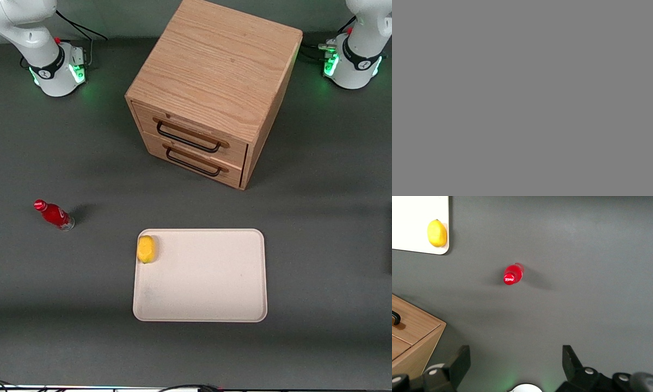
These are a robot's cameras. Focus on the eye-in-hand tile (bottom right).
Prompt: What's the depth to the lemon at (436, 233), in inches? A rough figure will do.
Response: ~19 in

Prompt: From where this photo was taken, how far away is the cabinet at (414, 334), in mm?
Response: ~480 mm

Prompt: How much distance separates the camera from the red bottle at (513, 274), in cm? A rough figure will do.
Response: ~38 cm

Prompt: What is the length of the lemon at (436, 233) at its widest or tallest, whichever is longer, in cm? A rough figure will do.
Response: ~8 cm

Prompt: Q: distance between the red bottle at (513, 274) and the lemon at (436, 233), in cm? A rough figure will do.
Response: ~30 cm

